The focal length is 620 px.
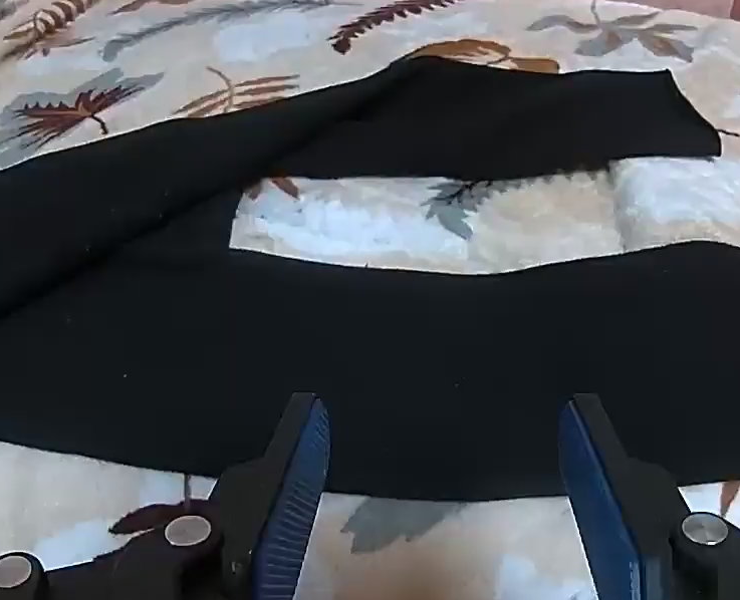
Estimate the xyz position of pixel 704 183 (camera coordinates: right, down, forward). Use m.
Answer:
(0.192, -0.066, 0.316)

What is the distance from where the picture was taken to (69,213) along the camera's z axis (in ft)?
0.989

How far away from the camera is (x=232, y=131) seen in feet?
1.117

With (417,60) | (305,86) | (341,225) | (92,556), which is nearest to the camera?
(92,556)

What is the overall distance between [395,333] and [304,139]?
144 mm

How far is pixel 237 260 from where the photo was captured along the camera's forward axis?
30.4 centimetres

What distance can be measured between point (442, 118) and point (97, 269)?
22.1 cm

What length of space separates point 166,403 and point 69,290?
0.087m

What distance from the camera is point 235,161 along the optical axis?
33.4 centimetres

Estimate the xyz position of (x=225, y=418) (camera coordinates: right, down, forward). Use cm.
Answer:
(-5.9, 4.9, 24.6)

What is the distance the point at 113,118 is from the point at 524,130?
0.950 ft

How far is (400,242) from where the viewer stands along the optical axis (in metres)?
0.322

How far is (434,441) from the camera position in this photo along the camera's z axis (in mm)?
238

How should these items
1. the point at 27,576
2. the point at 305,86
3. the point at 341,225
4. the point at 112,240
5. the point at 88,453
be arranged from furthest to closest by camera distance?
the point at 305,86
the point at 341,225
the point at 112,240
the point at 88,453
the point at 27,576

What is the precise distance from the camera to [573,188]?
0.350 m

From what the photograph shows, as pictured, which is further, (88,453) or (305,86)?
(305,86)

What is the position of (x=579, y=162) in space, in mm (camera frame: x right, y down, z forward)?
(127, -83, 354)

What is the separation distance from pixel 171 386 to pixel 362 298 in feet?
0.313

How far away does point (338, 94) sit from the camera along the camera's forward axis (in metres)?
0.359

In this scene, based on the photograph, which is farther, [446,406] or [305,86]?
[305,86]

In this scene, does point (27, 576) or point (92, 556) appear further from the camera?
point (92, 556)

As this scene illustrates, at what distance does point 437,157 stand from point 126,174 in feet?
0.594

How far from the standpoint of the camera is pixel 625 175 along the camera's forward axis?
335 mm
